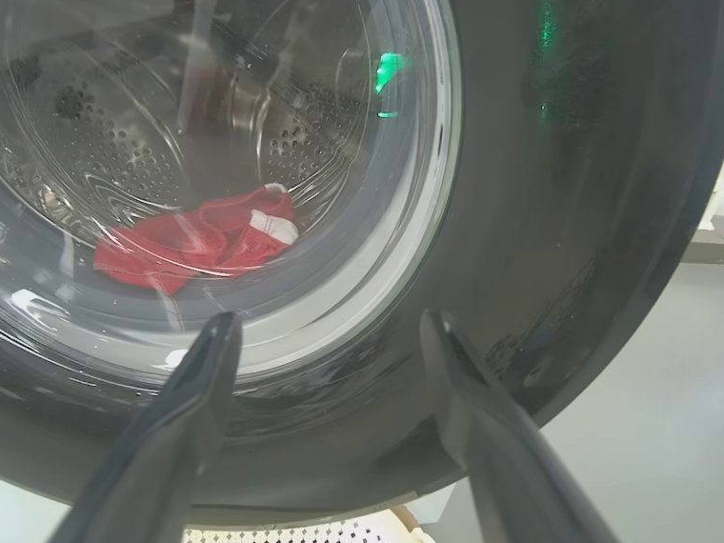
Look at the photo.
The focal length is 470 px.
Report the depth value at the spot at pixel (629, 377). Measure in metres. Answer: 0.947 metres
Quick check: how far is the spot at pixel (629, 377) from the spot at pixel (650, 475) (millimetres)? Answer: 258 millimetres
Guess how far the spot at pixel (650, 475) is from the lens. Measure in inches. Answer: 28.7 inches
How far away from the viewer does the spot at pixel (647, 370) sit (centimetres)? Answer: 98.2 centimetres
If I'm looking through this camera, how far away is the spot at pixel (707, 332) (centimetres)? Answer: 114.8 centimetres
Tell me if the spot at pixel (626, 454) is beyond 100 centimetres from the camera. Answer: no
